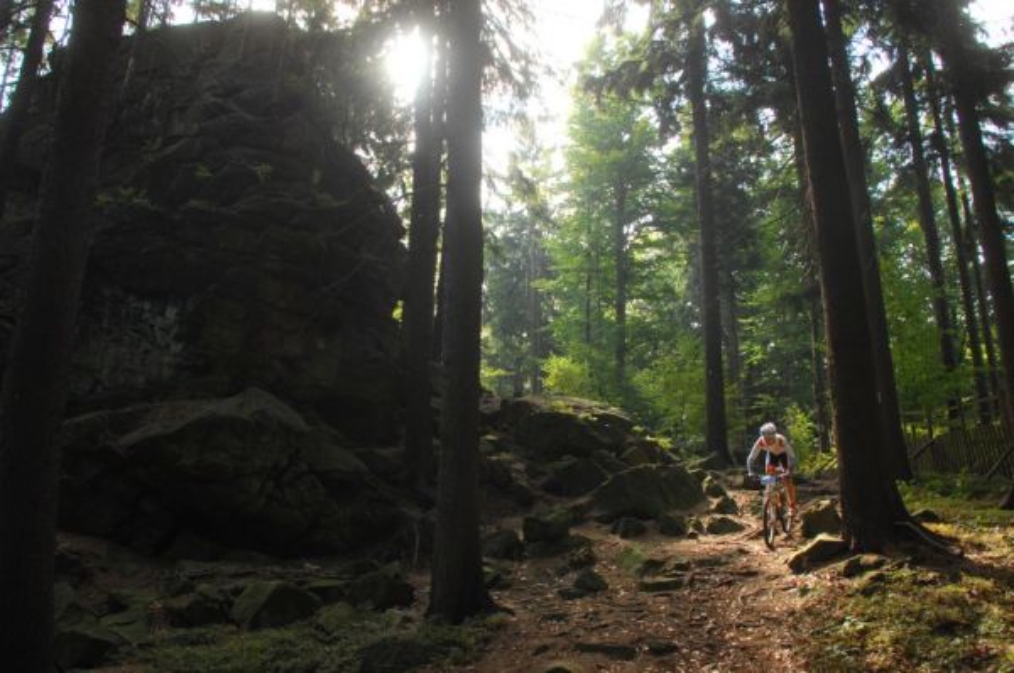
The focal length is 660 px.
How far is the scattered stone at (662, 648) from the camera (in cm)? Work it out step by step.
Edges: (646, 649), (678, 646)
Physical size ≈ 33.0 cm
Size in the image = √((678 - 646)² + (649 - 646)²) = 32 px
Distance = focal length × physical size / size in the image = 660 × 33.0 / 32 = 680.6 cm
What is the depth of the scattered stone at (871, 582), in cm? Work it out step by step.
Edges: (857, 593), (886, 574)
Physical size ≈ 36.7 cm
Size in the image = √((886 - 857)² + (593 - 574)²) = 35 px
Distance = focal length × physical size / size in the image = 660 × 36.7 / 35 = 692.1 cm
